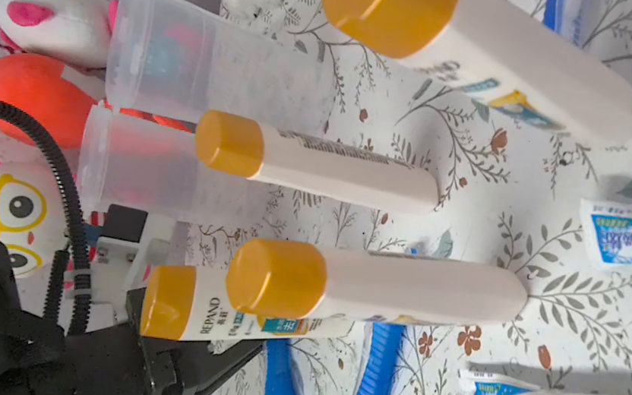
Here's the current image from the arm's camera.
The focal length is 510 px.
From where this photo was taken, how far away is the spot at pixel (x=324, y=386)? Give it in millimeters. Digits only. 367
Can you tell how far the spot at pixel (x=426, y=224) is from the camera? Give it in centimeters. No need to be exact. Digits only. 29
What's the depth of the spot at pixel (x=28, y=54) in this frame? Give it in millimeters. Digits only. 699
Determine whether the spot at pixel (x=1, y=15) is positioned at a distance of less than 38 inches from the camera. yes
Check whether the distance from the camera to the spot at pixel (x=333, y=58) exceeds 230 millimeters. yes
